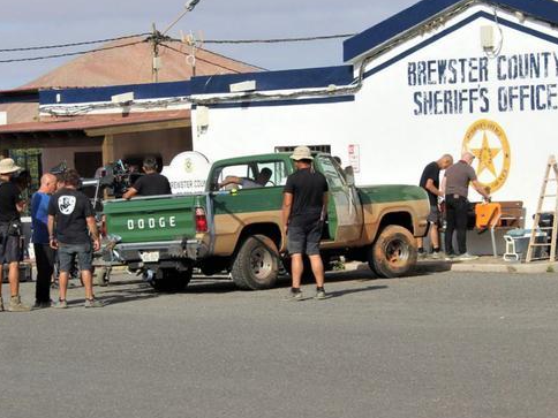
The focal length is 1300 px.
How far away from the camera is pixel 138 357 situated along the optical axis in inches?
472

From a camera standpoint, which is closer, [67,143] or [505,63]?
[505,63]

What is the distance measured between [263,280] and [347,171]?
211 centimetres

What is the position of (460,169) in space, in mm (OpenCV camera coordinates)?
(2978, -643, 21448)

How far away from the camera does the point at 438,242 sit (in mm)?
22434

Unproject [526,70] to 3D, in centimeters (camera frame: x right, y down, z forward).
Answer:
(421, -236, 2229)

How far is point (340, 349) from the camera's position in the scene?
1201cm

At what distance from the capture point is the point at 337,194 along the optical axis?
61.8 ft

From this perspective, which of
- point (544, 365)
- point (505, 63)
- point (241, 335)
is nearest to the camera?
point (544, 365)

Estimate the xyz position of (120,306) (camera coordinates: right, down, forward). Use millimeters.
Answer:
(-2058, 1272, 16915)

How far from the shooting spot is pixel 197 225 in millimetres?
17659

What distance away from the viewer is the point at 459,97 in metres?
23.4

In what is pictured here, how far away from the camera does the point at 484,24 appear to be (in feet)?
75.4

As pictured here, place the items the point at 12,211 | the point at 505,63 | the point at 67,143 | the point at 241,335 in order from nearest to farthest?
1. the point at 241,335
2. the point at 12,211
3. the point at 505,63
4. the point at 67,143

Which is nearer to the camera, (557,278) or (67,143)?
(557,278)

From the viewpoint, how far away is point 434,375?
34.2 ft

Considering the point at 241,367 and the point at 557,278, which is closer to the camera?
the point at 241,367

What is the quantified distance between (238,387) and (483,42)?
14.0 m

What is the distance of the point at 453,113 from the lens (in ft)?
77.3

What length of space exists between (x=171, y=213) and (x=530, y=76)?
758cm

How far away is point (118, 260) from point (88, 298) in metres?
1.42

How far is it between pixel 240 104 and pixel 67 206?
1208cm

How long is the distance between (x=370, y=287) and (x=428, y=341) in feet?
19.1
